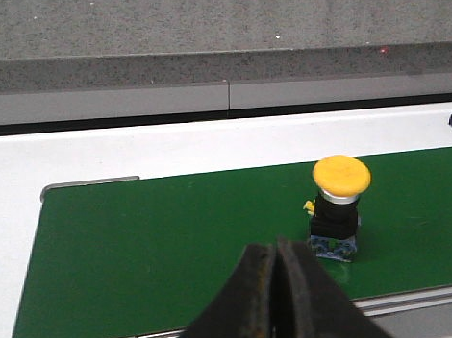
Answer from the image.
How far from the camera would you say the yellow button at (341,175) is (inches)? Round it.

About 12 inches from the camera.

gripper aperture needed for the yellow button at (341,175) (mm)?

Best guess: 38 millimetres.

